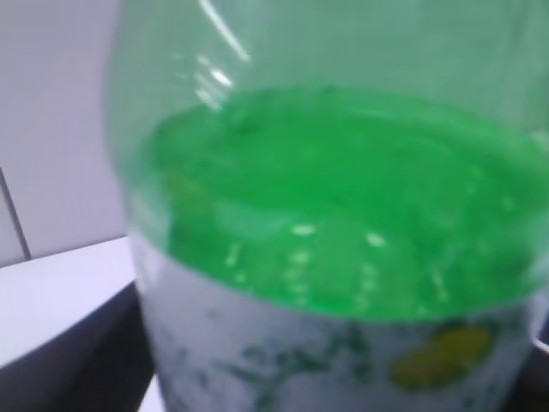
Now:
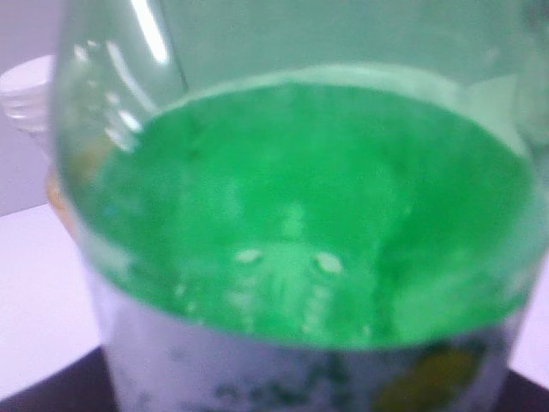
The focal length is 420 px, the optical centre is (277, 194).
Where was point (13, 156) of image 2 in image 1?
out of view
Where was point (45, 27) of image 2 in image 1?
out of view
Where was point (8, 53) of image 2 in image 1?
out of view
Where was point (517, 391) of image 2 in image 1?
on the gripper
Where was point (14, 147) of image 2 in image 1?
out of view
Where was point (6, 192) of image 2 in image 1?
out of view
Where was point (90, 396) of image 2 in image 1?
on the gripper
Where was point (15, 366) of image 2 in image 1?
out of view
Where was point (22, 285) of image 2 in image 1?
out of view
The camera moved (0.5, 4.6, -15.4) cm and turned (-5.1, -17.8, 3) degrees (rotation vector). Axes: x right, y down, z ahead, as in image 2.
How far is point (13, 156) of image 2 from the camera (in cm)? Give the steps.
Same point in image 1: out of view, so can't triangulate
Depth: about 36.1 cm
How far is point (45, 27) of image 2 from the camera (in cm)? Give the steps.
Same point in image 1: out of view, so can't triangulate
Depth: about 31.4 cm
